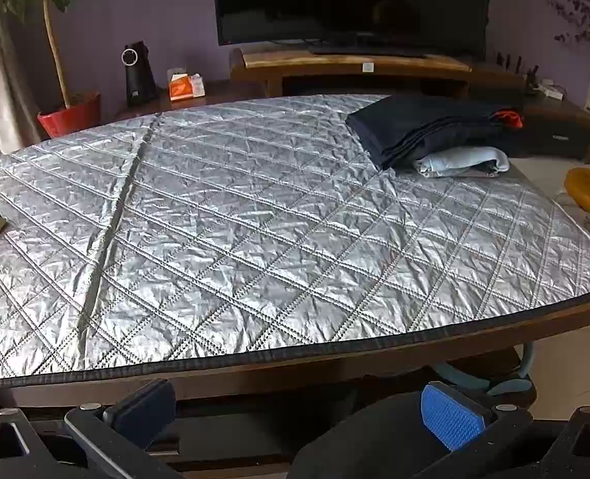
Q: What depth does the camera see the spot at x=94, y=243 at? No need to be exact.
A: Around 430 mm
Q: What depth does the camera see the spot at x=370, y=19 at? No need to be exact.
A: Around 1255 mm
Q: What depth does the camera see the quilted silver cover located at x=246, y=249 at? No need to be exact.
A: Around 408 mm
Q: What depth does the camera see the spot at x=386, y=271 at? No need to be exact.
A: Around 379 mm
